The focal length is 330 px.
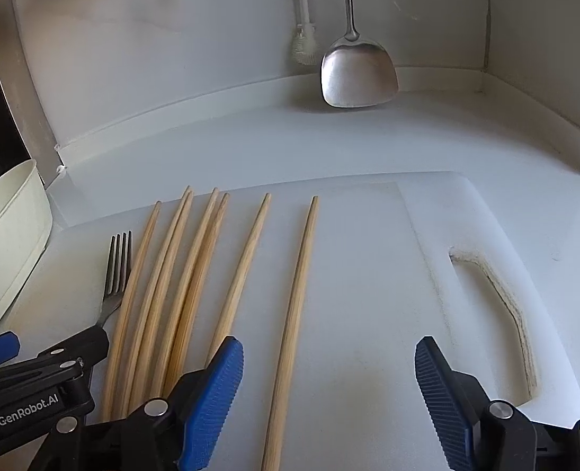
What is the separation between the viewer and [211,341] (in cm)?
15.0

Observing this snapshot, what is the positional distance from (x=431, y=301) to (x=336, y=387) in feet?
0.215

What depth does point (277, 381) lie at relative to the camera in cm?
13.1

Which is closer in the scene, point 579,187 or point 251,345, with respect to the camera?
point 251,345

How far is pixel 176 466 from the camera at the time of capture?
6.0cm

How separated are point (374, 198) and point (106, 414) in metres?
0.212

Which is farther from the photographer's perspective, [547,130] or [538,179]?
[547,130]

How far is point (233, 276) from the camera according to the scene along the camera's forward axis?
181 mm

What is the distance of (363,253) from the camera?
184 mm

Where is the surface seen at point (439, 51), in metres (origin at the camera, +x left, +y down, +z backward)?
(-0.217, -0.290, -0.405)

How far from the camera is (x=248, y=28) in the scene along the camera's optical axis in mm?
399

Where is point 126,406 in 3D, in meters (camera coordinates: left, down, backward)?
(0.082, 0.078, -0.127)

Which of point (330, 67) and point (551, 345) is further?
point (330, 67)

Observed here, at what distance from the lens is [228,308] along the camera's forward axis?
0.535 feet

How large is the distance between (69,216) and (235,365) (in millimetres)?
336

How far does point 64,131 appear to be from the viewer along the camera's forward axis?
0.472 meters

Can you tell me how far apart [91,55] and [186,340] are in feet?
1.652

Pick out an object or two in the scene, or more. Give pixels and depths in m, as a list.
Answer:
- metal spatula [359,77]: 0.362 m
- fork [116,268]: 0.209 m
